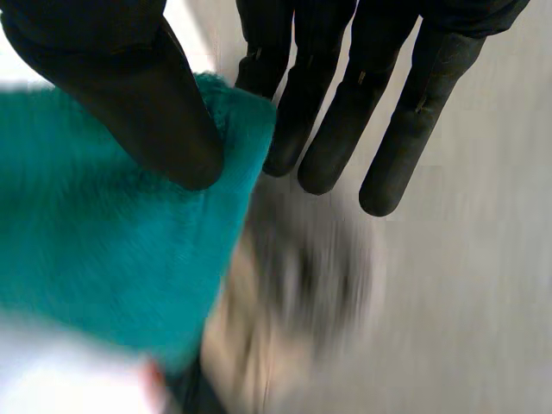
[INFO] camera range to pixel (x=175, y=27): 50.8 cm.
